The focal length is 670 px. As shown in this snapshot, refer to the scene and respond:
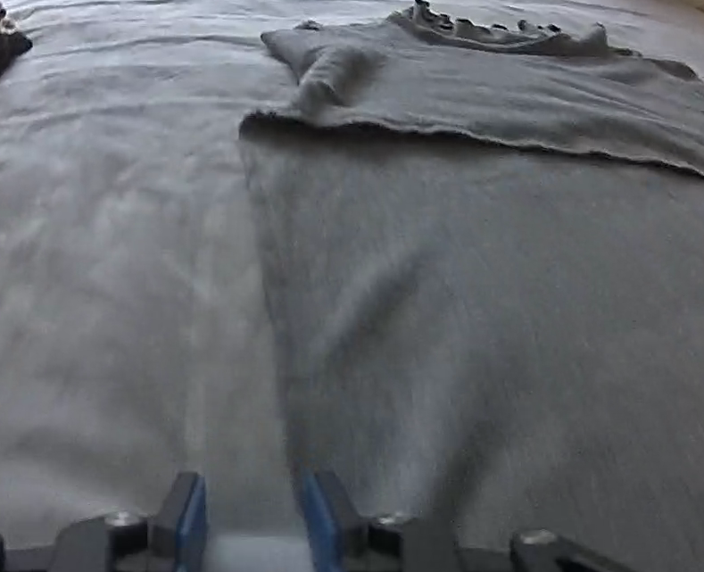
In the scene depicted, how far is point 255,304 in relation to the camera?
0.666 feet

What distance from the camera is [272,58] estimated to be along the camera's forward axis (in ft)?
1.256

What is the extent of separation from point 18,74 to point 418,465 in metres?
0.337

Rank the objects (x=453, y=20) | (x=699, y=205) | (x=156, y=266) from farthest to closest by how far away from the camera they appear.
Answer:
1. (x=453, y=20)
2. (x=699, y=205)
3. (x=156, y=266)

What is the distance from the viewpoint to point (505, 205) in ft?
0.863

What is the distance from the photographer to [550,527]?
148 mm

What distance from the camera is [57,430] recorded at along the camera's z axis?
15.5cm

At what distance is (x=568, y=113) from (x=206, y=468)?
267 millimetres

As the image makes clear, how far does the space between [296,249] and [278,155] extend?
6.8 centimetres

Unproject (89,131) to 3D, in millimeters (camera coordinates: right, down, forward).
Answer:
(-121, -75, 292)

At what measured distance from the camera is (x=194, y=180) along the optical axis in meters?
0.259

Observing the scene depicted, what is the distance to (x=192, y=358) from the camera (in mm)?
182

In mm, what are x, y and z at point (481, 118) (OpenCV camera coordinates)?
(65, -82, 318)

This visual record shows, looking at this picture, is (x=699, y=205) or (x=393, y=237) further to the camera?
(x=699, y=205)

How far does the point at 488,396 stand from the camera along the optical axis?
7.04 inches

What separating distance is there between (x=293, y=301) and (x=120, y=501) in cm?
8.5

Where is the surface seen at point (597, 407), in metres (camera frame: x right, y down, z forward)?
(0.071, 0.033, 0.181)

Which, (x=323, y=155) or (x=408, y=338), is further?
(x=323, y=155)

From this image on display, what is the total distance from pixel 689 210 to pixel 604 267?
8.3 centimetres

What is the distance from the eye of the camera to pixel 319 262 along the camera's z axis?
0.728 ft

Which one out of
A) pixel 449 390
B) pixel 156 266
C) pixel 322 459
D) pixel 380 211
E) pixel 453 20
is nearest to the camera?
pixel 322 459

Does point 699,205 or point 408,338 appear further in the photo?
point 699,205

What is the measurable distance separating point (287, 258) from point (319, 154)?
0.247 feet
